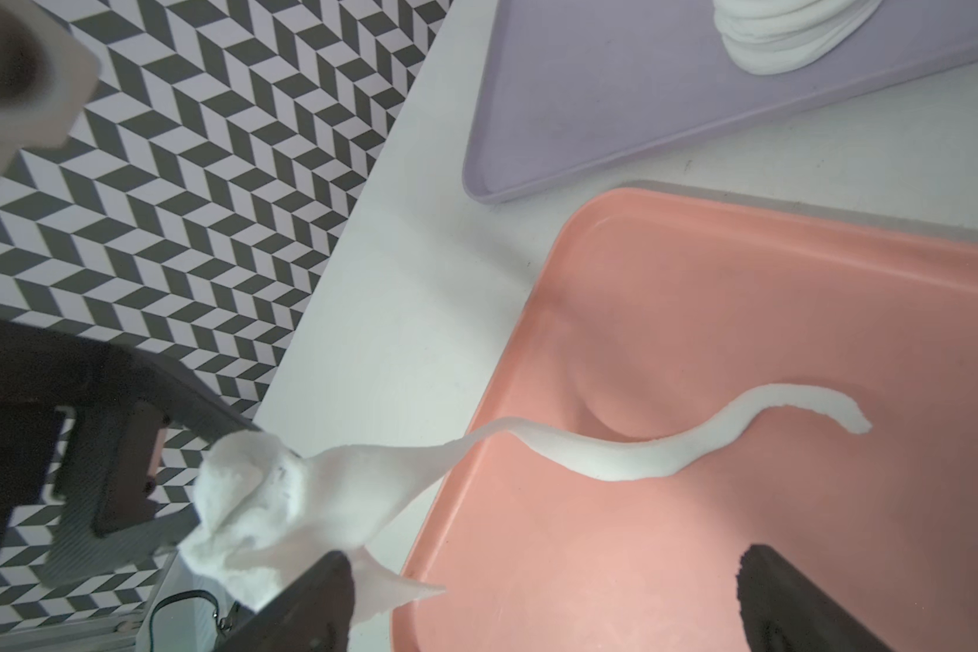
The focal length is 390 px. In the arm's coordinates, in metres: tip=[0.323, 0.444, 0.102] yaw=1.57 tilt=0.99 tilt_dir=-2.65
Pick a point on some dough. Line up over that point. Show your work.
Dough: pixel (630, 457)
Spot straight below the gripper: (636, 533)
Error right in the image ≈ 0.001 m
Error up in the image ≈ 0.027 m
Image right, in the arm's axes = (cos(yaw), sin(yaw)) = (cos(1.57), sin(1.57)) = (0.001, 1.000)
Image up, in the arm's axes = (-sin(yaw), cos(yaw)) = (-1.000, 0.001)
Move = error right × image right + error up × image up = 0.001 × (0.001, 1.000) + 0.027 × (-1.000, 0.001) = (-0.027, 0.001) m
New position = tip + move = (0.323, 0.444) + (-0.027, 0.001) = (0.296, 0.445) m
Distance to move = √((-0.027)² + 0.001²) = 0.027 m
Lined up before the move (within 0.02 m)? 0.027 ≥ 0.02, so no
